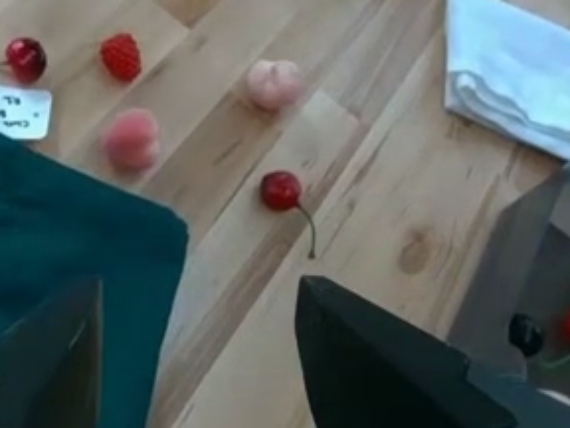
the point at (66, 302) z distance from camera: 0.09 metres.
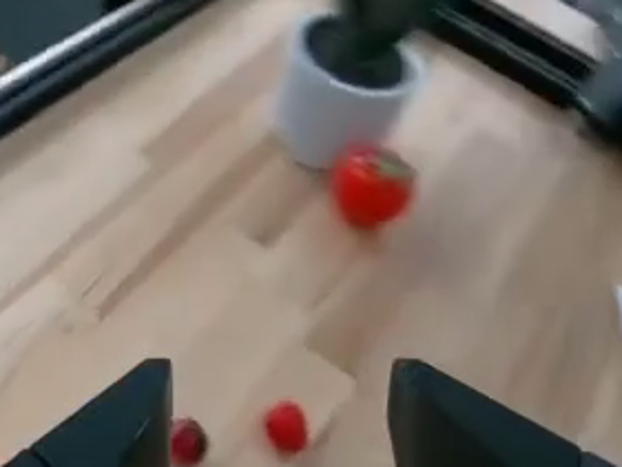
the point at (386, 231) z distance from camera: 0.52 metres.
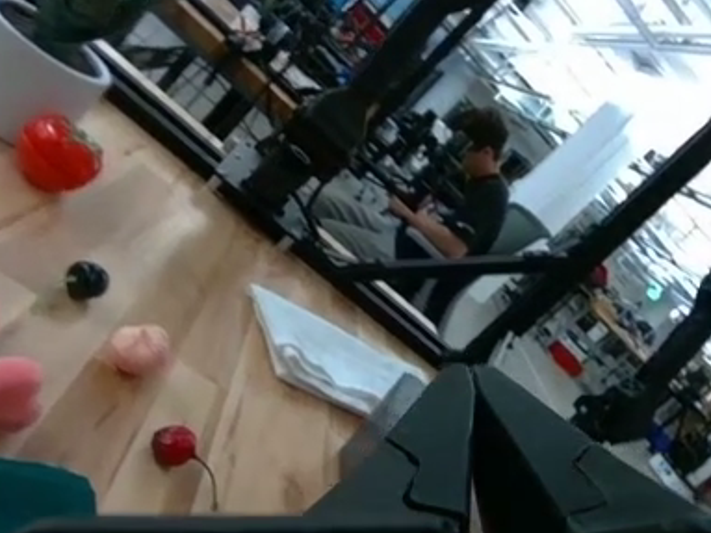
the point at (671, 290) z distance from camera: 3.92 metres.
